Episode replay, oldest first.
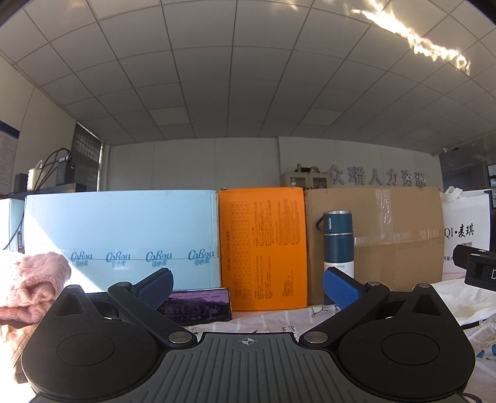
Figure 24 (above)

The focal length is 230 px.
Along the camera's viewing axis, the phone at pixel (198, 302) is 42.6 centimetres out.
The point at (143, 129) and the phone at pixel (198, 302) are 384.4 centimetres apart.
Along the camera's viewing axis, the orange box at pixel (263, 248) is 51.4 centimetres out.
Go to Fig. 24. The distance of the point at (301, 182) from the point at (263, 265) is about 347.5 centimetres.
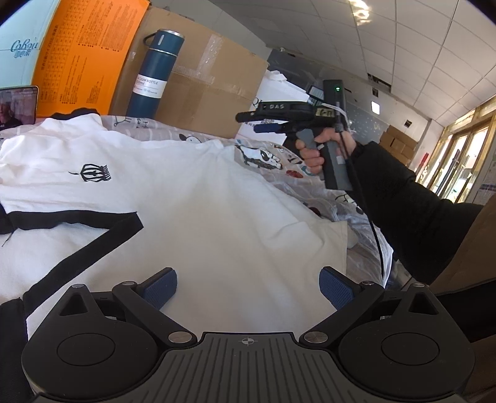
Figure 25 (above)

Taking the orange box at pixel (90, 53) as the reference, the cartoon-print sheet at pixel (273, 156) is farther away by 33.2 centimetres.
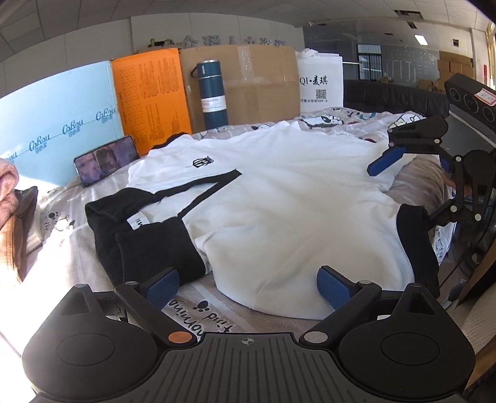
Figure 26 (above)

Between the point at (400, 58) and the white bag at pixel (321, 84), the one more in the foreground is the white bag at pixel (321, 84).
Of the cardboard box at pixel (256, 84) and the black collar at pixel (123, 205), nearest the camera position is the black collar.
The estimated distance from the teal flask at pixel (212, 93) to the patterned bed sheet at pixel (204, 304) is 54.3 centimetres.
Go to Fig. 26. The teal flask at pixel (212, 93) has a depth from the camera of 53.8 centimetres.
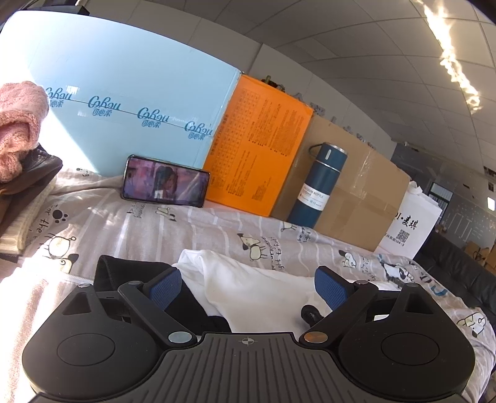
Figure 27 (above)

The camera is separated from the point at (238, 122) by 45.6 centimetres.
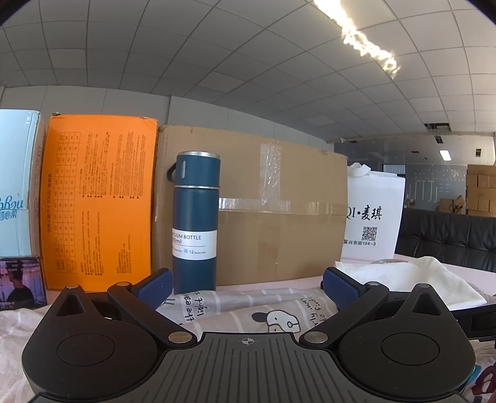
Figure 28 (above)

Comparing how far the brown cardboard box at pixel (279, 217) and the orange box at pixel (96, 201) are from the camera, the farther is the brown cardboard box.
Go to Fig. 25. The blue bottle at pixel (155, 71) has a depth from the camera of 36.1 centimetres.
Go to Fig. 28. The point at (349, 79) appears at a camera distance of 261.7 centimetres.
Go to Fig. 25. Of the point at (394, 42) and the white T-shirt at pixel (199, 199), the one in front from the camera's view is the white T-shirt at pixel (199, 199).
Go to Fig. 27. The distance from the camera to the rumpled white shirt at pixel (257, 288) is 22.5 centimetres.
